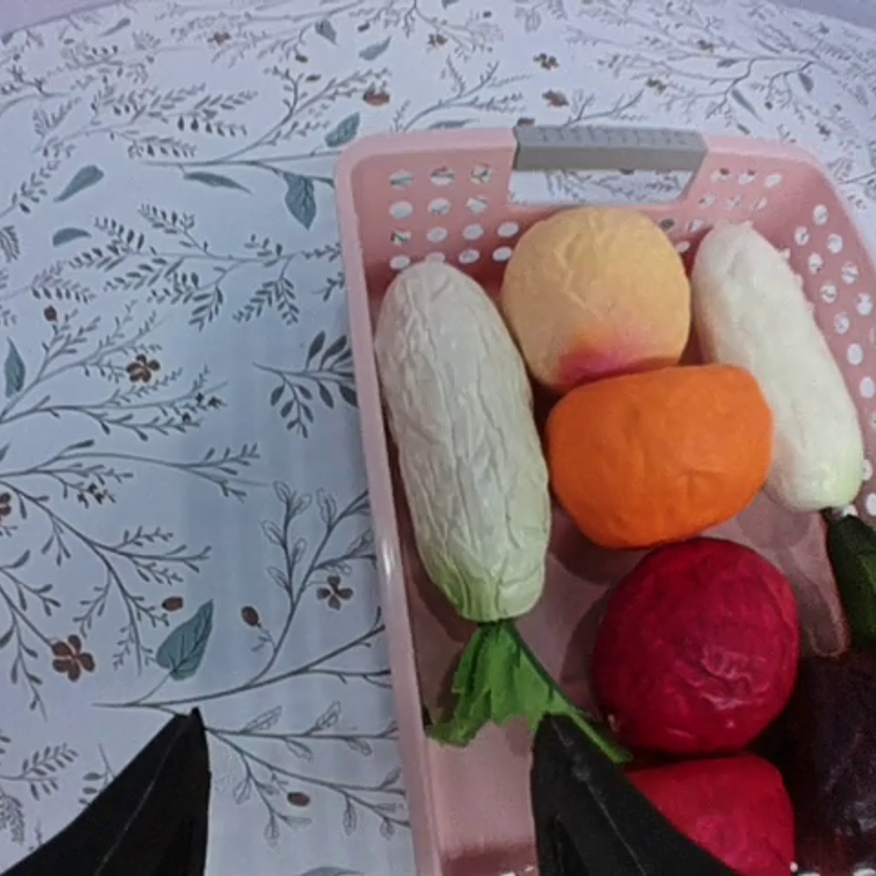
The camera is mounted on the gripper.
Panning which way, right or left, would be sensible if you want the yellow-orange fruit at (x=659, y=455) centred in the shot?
Right.
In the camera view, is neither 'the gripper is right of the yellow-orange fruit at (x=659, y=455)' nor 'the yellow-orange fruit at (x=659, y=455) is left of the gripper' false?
No.
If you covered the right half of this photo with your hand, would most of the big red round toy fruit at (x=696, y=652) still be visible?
No.
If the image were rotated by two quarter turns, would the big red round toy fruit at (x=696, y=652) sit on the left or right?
Left.
